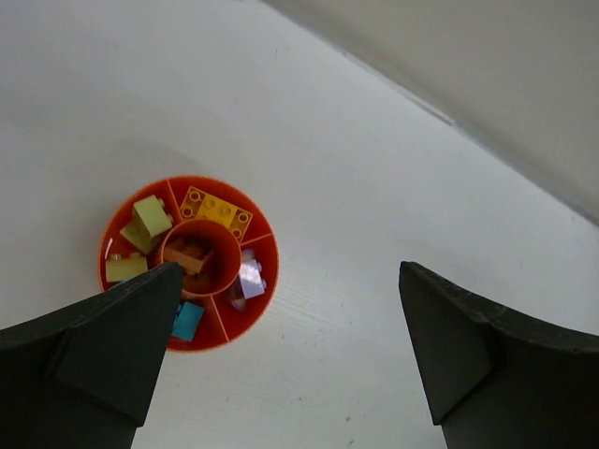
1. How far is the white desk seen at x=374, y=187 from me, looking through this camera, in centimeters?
52.8 centimeters
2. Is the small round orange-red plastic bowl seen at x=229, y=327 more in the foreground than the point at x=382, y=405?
yes
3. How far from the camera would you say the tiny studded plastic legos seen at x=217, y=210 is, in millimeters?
318 millimeters
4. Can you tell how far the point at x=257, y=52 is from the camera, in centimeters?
48.6 centimeters
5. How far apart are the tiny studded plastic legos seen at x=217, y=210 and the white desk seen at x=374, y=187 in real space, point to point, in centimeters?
27.9 centimeters
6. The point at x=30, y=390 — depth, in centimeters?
6.9 centimeters
